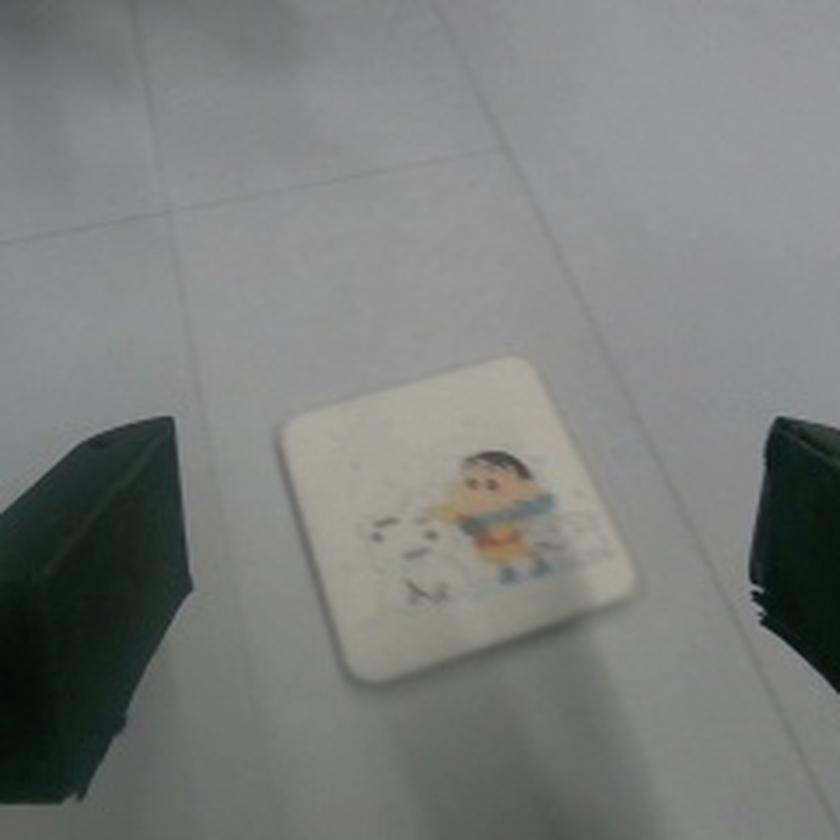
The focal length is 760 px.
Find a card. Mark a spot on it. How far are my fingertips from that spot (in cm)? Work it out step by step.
Where the fingertips would meet: at (461, 463), depth ≈ 11.2 cm
Card: at (467, 551), depth ≈ 14.6 cm
Forward = object depth - fingertip depth = 14.6 - 11.2 = 3.4 cm
Right of the fingertips ≈ 0.4 cm
Down from the fingertips ≈ 1.9 cm
Straight-line distance = sqrt(forward^2 + right^2 + down^2) = sqrt(3.4^2 + 0.4^2 + 1.9^2) = 3.9 cm
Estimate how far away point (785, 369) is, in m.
0.173
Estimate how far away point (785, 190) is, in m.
0.200
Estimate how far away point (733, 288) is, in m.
0.185
